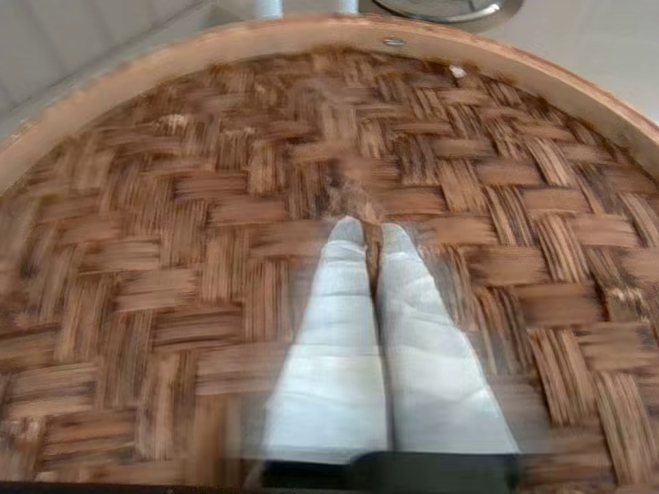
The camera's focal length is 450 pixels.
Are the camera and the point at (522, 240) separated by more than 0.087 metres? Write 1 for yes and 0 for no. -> 1
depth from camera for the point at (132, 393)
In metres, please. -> It's 0.116 metres away.
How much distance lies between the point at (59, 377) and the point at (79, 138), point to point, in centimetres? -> That's roughly 10.7 centimetres.
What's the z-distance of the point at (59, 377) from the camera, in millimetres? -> Somewhere near 120 millimetres.
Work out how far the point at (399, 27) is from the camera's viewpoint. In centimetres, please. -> That's 21.0 centimetres.
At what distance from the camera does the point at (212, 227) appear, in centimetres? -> 14.6 centimetres or so.
